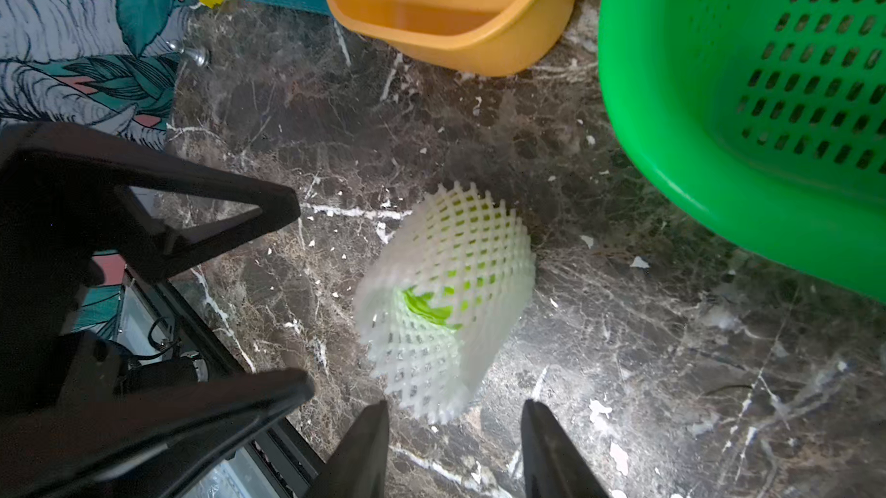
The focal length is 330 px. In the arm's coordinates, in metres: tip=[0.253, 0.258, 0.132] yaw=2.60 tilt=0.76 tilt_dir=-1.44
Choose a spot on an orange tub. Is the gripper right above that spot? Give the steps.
Orange tub: pixel (468, 1)
Where the gripper would land: (551, 345)
Error right in the picture ≈ -0.049 m
Error up in the picture ≈ 0.217 m
Picture right, in the arm's axes = (cos(yaw), sin(yaw)) = (cos(2.60), sin(2.60)) = (-0.857, 0.516)
Picture up, in the arm's axes = (-sin(yaw), cos(yaw)) = (-0.516, -0.857)
Move = error right × picture right + error up × picture up = -0.049 × (-0.857, 0.516) + 0.217 × (-0.516, -0.857) = (-0.070, -0.211) m
Goal = tip + move = (0.253, 0.258) + (-0.070, -0.211) = (0.183, 0.047) m
Length of the move = √((-0.070)² + (-0.211)²) = 0.222 m
Lined up (within 0.02 m)? 0.222 ≥ 0.02, so no
